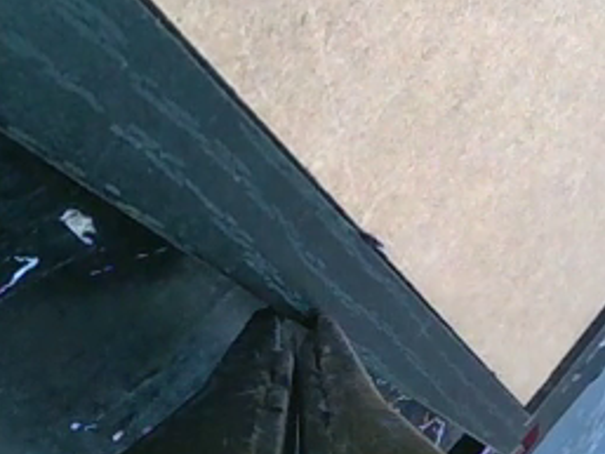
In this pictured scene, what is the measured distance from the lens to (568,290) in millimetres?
272

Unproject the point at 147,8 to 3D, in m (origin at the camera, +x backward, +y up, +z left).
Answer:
(-0.089, 0.019, 0.014)

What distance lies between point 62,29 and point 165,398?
0.09 m

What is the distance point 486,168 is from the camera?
0.579ft

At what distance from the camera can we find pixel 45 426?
139 millimetres

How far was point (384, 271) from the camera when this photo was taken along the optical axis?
0.498 ft

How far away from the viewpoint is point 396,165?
149 millimetres

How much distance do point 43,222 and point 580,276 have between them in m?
0.19

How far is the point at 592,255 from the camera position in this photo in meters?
0.27

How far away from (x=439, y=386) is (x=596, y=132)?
6.2 cm

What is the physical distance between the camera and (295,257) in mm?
132

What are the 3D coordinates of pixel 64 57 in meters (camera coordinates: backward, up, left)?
(-0.084, 0.014, 0.020)

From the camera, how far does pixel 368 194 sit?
0.487 feet

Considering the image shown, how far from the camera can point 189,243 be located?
0.11 m

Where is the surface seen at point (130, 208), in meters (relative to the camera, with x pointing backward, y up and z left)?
(-0.097, 0.002, 0.016)
